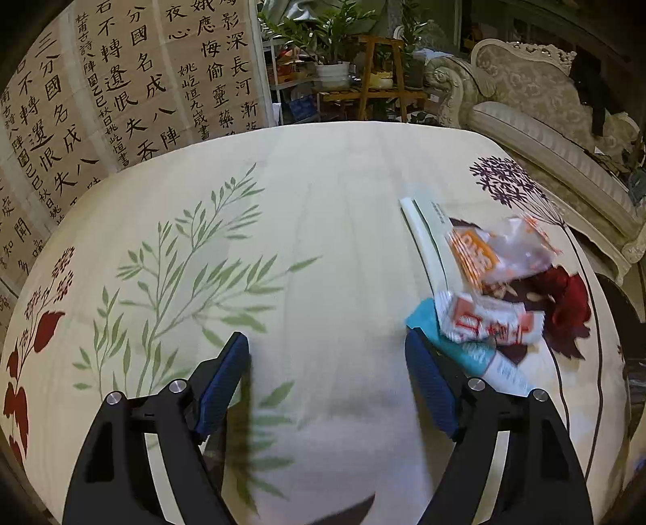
[request] Given 0.2 meters, is point (525, 303) nearer the camera than that?
[reply] Yes.
[request] Given 0.11 meters, is the table located at (323, 194) nearer the camera than that?
[reply] No.
[request] Given 0.049 meters, is the teal tube located at (481, 358) nearer the camera than that?
[reply] No.
